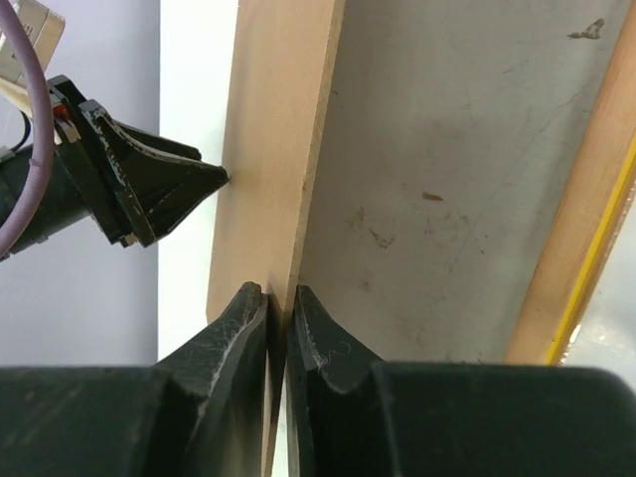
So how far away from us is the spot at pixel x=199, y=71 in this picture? About 413 mm
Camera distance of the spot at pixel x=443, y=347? About 228 mm
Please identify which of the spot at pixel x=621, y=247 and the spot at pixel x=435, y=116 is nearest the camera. The spot at pixel x=621, y=247
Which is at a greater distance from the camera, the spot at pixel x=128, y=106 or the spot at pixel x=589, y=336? The spot at pixel x=128, y=106
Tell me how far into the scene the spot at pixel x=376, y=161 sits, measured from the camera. About 251 mm
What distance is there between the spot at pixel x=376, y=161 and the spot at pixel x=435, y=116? About 44 mm
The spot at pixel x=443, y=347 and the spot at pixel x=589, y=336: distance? About 69 mm
